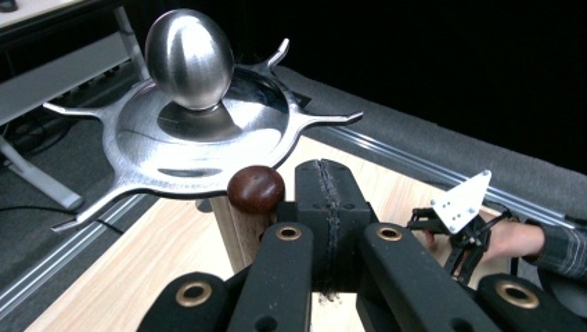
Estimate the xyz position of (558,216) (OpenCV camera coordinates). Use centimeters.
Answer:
(115.3, 21.9, 129.7)

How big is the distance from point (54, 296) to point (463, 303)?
1.442 meters

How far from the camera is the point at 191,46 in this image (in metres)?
0.101

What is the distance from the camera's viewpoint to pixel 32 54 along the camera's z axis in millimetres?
1381

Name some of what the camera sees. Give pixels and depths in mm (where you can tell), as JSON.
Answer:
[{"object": "flat top plate", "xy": [187, 139], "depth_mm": 116}, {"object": "hanging spoon", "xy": [255, 188]}, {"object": "egg-shaped knob", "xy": [188, 57], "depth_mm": 102}]

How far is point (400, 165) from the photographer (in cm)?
149.4

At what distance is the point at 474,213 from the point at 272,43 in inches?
61.72

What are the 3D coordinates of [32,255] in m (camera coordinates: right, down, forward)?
(-1.037, 0.354, 1.185)

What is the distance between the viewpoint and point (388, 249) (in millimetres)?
66

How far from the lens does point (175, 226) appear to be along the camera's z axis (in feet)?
1.746

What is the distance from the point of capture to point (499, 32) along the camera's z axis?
3.597 feet

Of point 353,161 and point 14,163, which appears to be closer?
point 353,161

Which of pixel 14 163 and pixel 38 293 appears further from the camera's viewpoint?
pixel 14 163

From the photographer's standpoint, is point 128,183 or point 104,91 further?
point 104,91

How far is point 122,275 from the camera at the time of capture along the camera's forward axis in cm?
47.2

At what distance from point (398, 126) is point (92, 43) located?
1688mm

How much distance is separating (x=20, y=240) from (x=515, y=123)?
214.0 cm

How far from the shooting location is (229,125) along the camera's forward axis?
0.121 meters
